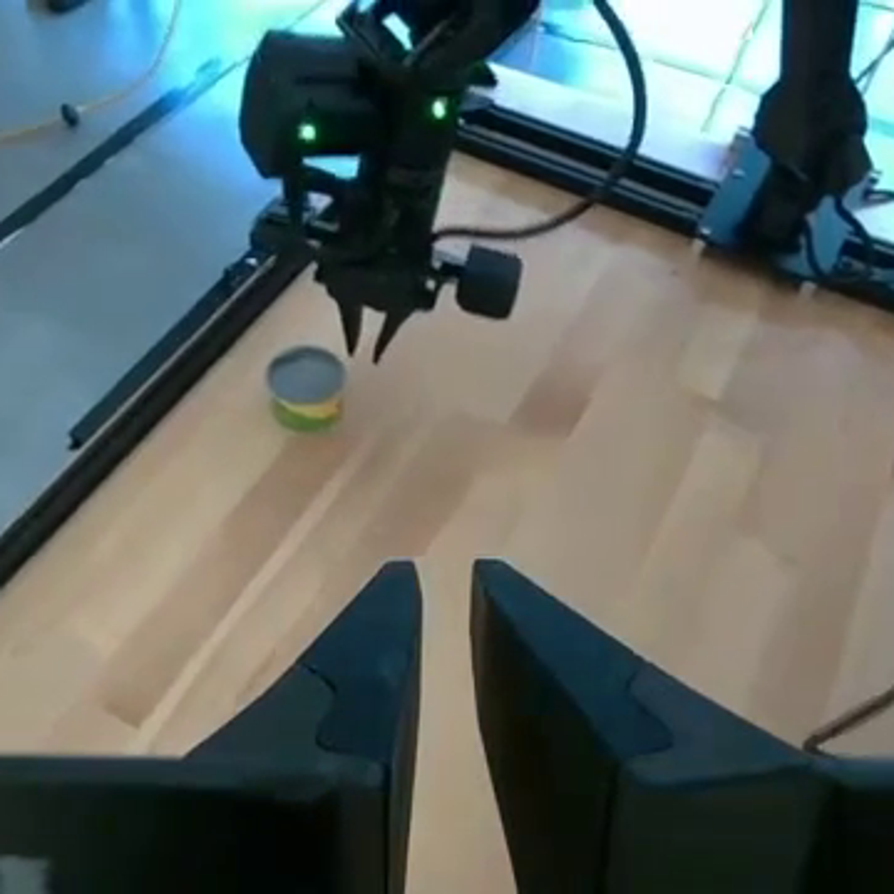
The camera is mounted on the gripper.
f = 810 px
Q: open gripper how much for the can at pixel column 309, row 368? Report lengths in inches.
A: Around 2.3 inches.
